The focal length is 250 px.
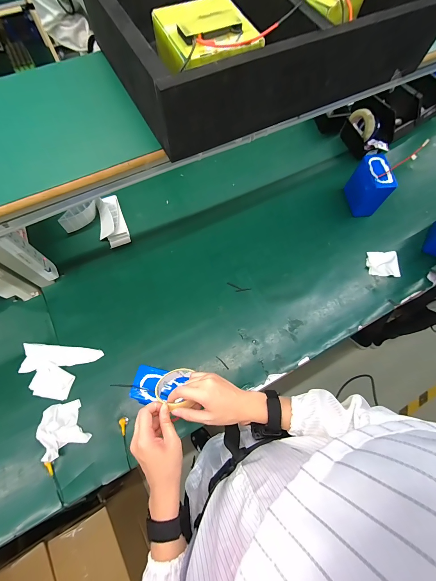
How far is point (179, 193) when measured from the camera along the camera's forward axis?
96.2 centimetres

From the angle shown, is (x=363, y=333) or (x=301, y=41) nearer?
(x=301, y=41)

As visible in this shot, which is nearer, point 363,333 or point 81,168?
point 81,168

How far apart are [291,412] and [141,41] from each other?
60.2 centimetres

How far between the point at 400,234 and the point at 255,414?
0.950 m

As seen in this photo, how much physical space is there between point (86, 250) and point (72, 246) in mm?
56

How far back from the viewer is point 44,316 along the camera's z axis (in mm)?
783

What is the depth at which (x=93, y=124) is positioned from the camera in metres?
0.509

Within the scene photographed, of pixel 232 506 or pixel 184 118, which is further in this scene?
pixel 184 118

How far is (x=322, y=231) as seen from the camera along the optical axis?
0.961 metres

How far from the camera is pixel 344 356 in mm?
1635

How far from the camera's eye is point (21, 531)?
0.604 m

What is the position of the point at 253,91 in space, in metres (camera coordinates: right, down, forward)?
(0.054, -0.306, 0.388)

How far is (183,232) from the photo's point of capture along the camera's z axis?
93.1cm

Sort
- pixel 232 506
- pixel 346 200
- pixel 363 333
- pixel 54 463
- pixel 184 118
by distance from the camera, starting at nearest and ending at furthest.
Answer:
pixel 232 506, pixel 184 118, pixel 54 463, pixel 346 200, pixel 363 333

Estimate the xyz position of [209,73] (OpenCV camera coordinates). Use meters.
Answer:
(-0.010, -0.282, 0.328)

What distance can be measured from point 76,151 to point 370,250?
3.137 ft

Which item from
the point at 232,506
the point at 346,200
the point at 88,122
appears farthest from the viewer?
the point at 346,200

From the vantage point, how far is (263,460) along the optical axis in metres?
0.369

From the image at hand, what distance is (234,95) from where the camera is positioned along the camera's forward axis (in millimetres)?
373

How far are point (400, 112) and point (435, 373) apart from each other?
1.510 metres

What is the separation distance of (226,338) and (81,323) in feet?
1.455

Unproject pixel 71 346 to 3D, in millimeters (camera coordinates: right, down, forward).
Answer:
(-435, 165, 749)
